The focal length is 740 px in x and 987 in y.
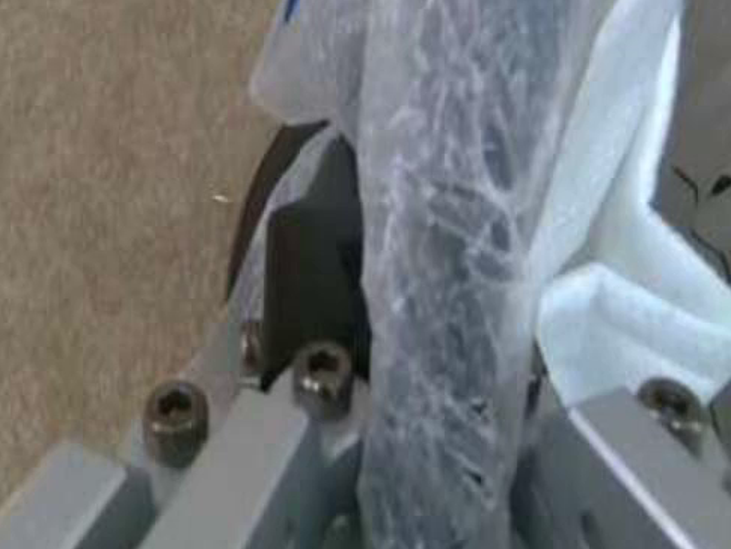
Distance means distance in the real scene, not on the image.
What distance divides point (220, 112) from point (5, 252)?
0.11 m

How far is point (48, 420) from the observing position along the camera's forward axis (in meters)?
0.33

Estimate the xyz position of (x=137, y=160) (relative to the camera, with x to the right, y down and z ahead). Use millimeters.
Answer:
(-111, -42, 347)

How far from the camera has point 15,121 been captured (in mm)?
336

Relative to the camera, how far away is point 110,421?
0.33 metres

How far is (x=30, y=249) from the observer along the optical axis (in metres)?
0.33

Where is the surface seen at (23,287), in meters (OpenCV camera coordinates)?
(-0.159, 0.005, 0.329)

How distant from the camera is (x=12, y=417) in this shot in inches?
12.68

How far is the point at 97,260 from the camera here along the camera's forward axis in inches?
13.30

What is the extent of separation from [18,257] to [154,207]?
6.5 cm

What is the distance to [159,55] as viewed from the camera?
13.99 inches

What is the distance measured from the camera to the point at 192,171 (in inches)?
13.90

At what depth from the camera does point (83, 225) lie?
338 millimetres

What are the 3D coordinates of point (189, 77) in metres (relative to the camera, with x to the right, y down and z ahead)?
(-0.089, -0.074, 0.358)
